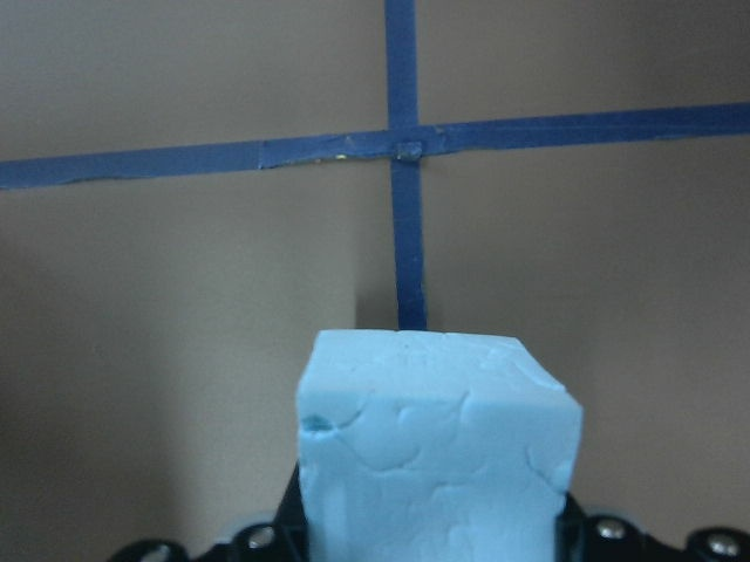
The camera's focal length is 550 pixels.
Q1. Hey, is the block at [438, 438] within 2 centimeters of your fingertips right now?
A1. no

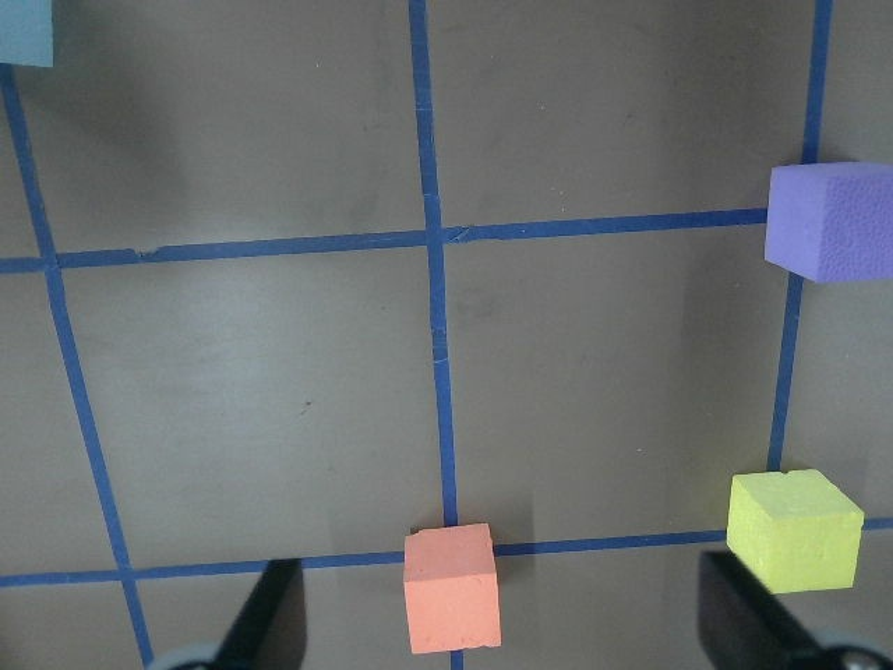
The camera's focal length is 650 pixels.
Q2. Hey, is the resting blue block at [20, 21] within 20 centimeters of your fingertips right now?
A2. no

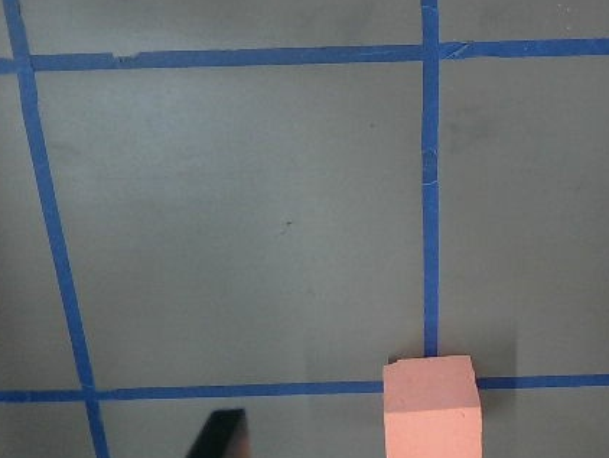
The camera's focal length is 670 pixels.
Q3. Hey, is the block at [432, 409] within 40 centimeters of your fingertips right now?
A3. yes

